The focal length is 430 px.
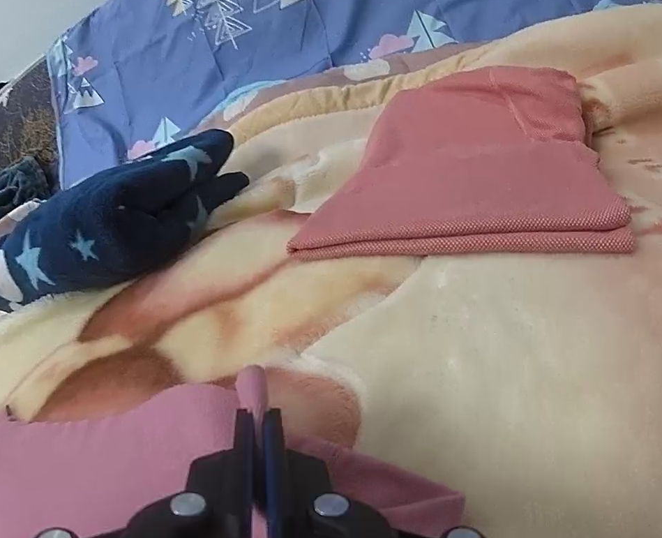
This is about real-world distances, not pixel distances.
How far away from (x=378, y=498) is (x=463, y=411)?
0.044m

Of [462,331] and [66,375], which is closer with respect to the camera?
[462,331]

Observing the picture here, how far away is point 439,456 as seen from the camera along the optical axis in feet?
0.440

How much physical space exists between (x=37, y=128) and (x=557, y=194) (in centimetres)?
128.2

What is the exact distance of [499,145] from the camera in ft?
0.958

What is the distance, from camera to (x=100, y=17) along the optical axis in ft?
2.760

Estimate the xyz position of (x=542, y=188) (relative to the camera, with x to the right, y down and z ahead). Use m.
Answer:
(0.117, -0.045, 0.213)

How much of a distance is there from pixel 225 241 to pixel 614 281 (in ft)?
0.808

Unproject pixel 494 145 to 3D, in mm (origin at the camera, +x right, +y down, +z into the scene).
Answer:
(123, -92, 292)

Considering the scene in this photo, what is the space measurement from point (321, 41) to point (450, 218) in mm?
699

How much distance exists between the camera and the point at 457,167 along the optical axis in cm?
27.0

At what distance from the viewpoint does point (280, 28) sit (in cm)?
77.2

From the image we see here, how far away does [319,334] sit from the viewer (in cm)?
19.5

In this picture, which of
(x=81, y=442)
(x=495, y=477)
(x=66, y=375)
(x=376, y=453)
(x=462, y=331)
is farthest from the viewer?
(x=66, y=375)

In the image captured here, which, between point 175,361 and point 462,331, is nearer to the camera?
point 462,331

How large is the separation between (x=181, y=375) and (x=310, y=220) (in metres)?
0.119

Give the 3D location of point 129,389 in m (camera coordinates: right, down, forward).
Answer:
(-0.114, 0.068, 0.217)

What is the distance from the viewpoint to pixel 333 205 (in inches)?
10.77

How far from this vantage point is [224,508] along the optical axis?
0.076m

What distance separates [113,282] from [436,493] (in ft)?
0.975

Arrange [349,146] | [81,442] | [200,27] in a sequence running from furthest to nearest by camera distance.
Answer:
[200,27], [349,146], [81,442]

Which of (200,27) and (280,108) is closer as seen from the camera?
(280,108)

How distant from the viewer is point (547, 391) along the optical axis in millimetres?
135
